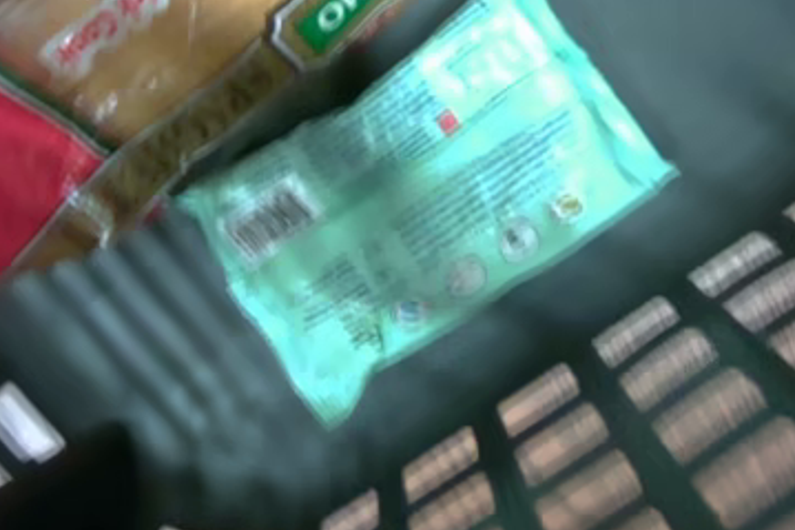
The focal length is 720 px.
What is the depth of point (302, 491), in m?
0.239
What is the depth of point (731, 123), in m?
0.237
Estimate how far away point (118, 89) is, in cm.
17.1
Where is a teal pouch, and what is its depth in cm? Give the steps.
Pixel: (430, 194)
Edge pixels: (249, 316), (594, 70)
Apparent span = √((594 - 249)² + (316 - 70)²) = 424 px
True span ≈ 12.7 cm
Distance from the camera = focal length · true span / apparent span = 720 · 12.7 / 424 = 21.6 cm
